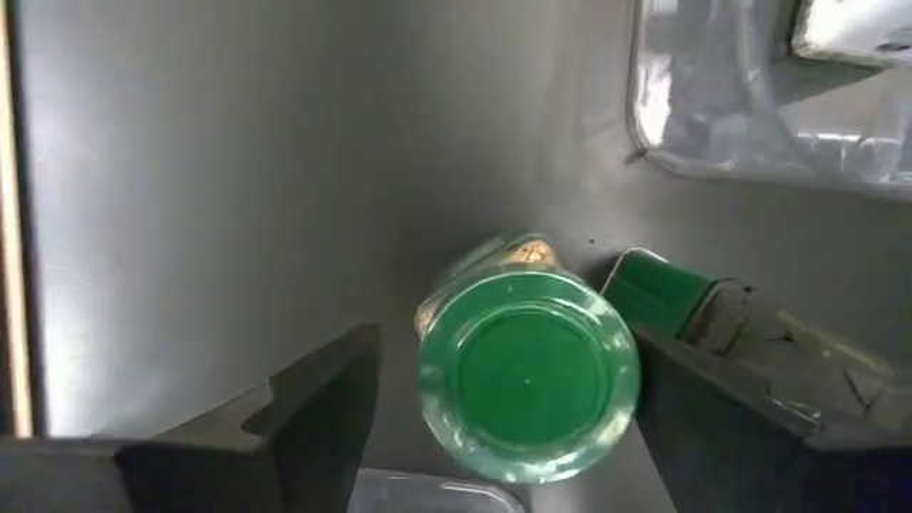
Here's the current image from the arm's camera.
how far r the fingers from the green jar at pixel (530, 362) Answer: approximately 18 millimeters
